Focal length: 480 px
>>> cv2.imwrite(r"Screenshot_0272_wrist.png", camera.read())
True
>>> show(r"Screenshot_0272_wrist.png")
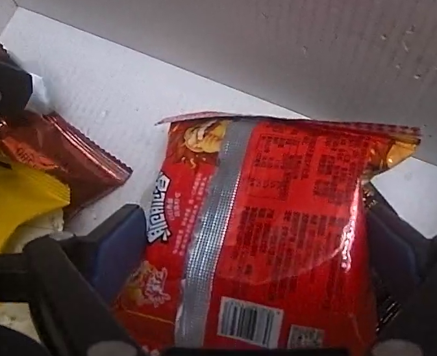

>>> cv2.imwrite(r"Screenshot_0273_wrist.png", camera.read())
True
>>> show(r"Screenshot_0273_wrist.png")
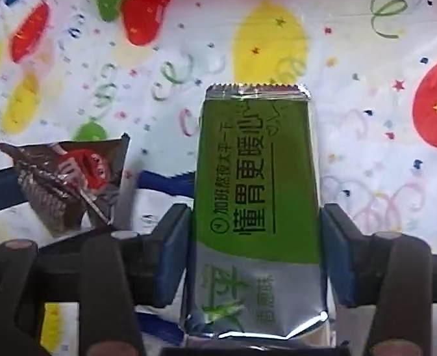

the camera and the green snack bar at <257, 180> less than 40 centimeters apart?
Yes.
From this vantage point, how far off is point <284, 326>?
Around 12.4 centimeters.
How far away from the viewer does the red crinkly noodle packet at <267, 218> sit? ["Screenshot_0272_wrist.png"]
Around 15.4 centimeters.
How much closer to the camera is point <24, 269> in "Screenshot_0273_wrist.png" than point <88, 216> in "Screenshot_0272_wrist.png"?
13.7 centimeters.
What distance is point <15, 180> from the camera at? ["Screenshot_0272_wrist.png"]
Around 16.9 centimeters.
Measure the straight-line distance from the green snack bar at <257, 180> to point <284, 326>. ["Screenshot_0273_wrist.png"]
Around 4.7 centimeters.
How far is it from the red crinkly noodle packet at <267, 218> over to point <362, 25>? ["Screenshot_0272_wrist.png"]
Around 7.0 centimeters.
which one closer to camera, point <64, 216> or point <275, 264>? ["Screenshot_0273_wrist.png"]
Point <275, 264>.
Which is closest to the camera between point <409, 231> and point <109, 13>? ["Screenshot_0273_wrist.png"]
Point <409, 231>.
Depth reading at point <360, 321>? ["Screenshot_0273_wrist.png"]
Around 16.9 centimeters.
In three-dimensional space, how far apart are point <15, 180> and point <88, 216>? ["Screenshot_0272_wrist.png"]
Around 5.7 centimeters.
